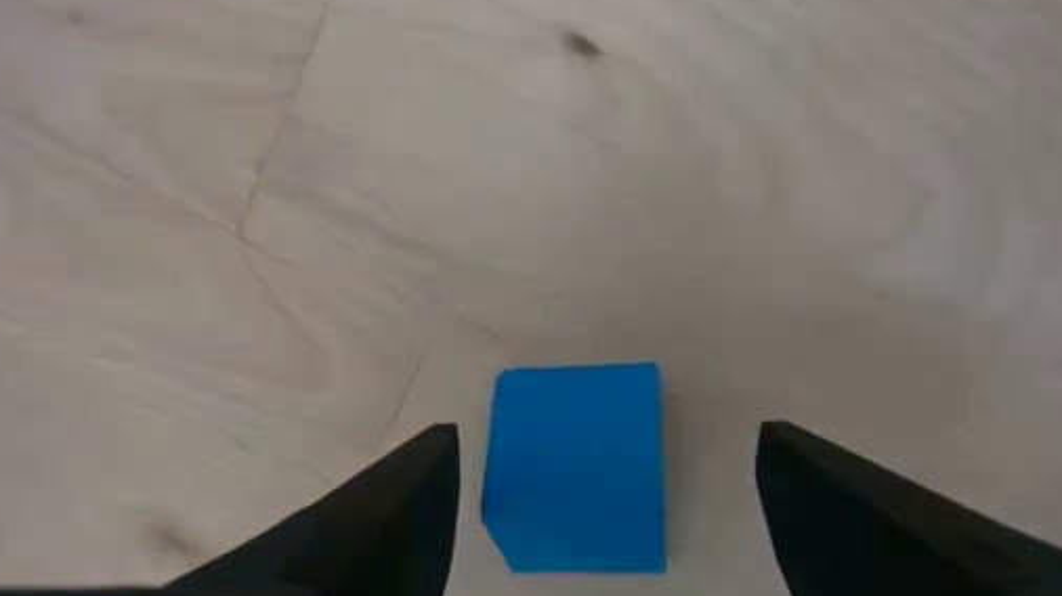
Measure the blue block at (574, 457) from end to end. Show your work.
True size ≈ 3.5 cm
Edge pixels: (574, 368), (574, 571)
Size in the image = 571 − 368 = 203 px
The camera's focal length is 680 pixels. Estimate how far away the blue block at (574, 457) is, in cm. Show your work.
Distance from the camera = focal length × true size ÷ size in the image = 680 × 3.5 ÷ 203 = 11.7 cm
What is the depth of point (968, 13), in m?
0.104
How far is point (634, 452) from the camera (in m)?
0.111
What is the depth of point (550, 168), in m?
0.120
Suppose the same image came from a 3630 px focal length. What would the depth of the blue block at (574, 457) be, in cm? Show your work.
Distance from the camera = focal length × true size ÷ size in the image = 3630 × 3.5 ÷ 203 = 62.6 cm
